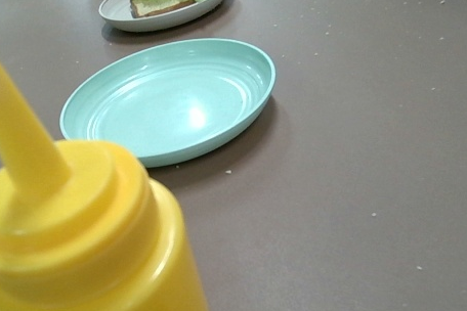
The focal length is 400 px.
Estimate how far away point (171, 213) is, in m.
0.09
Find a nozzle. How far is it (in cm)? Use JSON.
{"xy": [32, 160], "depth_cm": 6.9}
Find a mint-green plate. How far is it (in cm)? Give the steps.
Position in the image: (173, 100)
Opposite edges: (64, 135), (275, 72)
Span in the image = √((275 − 64)² + (135 − 72)²) = 220 px
Real span ≈ 19.1 cm
Distance = focal length × real span ÷ span in the image = 400 × 19.1 ÷ 220 = 34.7 cm
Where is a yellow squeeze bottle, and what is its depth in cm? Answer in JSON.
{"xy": [75, 238], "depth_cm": 6.8}
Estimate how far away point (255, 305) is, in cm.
21.7
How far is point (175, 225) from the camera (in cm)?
8.4
